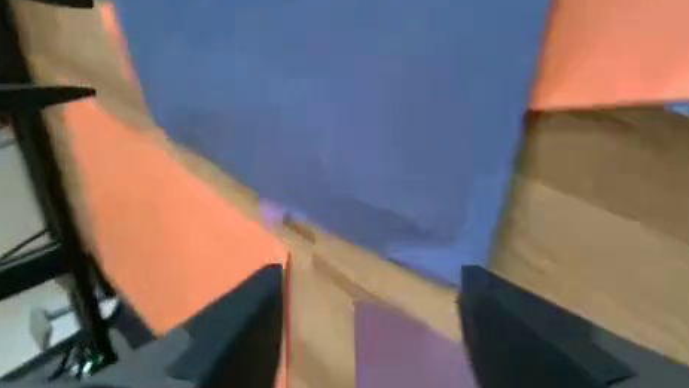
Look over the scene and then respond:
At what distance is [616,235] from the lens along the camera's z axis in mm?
123

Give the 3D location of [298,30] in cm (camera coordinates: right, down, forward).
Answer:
(-1.7, -5.9, 17.4)

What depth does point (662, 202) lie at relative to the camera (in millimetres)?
114

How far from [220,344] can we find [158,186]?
11.05 inches

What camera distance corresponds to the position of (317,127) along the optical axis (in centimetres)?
18.7

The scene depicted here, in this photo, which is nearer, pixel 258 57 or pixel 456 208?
pixel 456 208

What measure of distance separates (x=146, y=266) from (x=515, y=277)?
0.344 m

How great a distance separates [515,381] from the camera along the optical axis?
0.080 metres

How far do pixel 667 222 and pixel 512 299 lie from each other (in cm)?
5.6

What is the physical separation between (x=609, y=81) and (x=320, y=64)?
3.71 inches

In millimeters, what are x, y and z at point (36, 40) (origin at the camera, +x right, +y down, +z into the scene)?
(-260, -129, 400)

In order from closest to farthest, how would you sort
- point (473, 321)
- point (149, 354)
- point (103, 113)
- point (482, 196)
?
1. point (149, 354)
2. point (473, 321)
3. point (482, 196)
4. point (103, 113)

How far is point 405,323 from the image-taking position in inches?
7.62

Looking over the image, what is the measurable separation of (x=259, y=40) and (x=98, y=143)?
0.250 meters

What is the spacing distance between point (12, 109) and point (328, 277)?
0.157m

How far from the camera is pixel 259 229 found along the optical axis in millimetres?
249

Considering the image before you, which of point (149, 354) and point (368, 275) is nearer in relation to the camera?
point (149, 354)

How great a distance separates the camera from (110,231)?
447mm

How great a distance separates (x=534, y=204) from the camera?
13.6 centimetres

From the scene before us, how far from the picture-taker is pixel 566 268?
0.136 meters

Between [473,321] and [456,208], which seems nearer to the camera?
[473,321]

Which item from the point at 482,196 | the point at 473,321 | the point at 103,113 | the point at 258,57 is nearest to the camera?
the point at 473,321

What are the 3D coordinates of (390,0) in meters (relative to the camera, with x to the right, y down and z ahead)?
(0.013, -0.057, 0.144)
